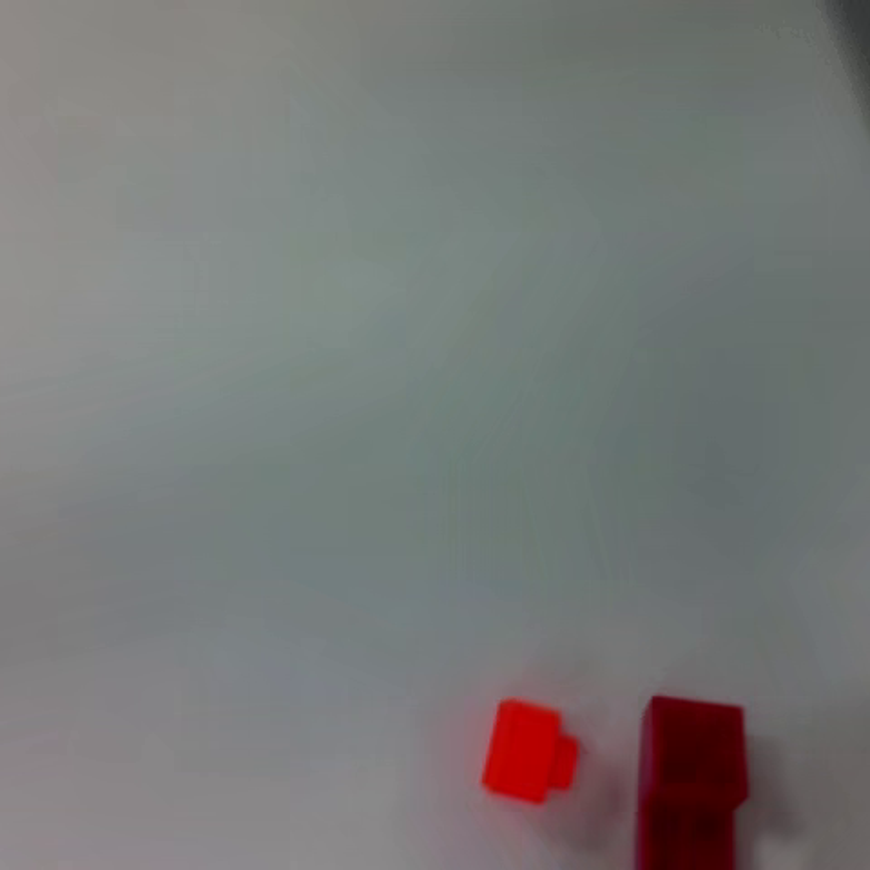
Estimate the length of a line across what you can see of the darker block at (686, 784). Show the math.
Actual size ≈ 1.8 cm
Endpoints: (639, 782), (748, 788)
Size in pixels = √((748 − 639)² + (788 − 782)²) = 109 px
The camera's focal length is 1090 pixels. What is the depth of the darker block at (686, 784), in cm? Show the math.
Distance = focal length × actual size / size in pixels = 1090 × 1.8 / 109 = 18.0 cm
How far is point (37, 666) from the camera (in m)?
0.20
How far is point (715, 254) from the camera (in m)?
0.23
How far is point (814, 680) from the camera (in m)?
0.20
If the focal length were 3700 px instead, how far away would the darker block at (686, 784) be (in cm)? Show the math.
Distance = focal length × actual size / size in pixels = 3700 × 1.8 / 109 = 61.1 cm
